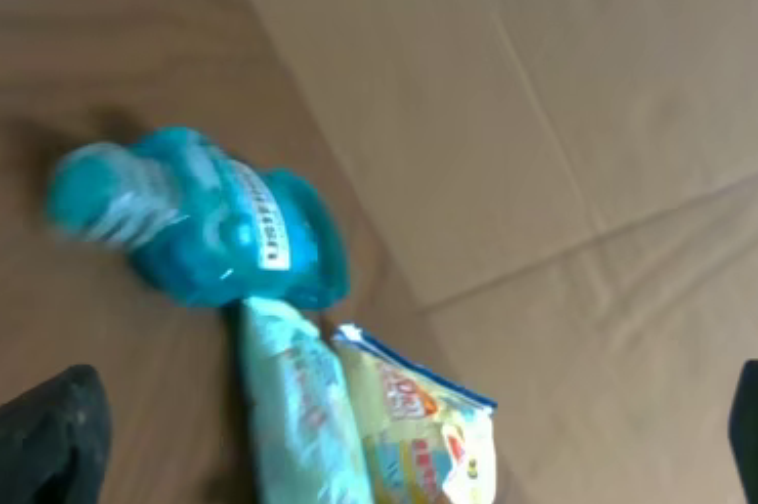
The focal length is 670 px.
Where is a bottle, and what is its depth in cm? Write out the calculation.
Pixel: (222, 226)
Endpoints: (172, 296), (231, 159)
Span in the image = sqrt((231 - 172)^2 + (296 - 159)^2) = 149 px
Physical span: about 6.5 cm
Distance from the camera = focal length * physical span / span in the image = 670 * 6.5 / 149 = 29.2 cm
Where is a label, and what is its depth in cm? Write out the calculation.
Pixel: (263, 207)
Endpoints: (251, 169), (279, 270)
Span in the image = sqrt((279 - 251)^2 + (270 - 169)^2) = 105 px
Physical span: about 4.9 cm
Distance from the camera = focal length * physical span / span in the image = 670 * 4.9 / 105 = 31.3 cm
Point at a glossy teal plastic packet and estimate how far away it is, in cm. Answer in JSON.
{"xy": [314, 480], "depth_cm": 26.2}
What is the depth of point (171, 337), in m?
0.272
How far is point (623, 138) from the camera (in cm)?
53.4
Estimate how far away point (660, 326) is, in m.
0.583
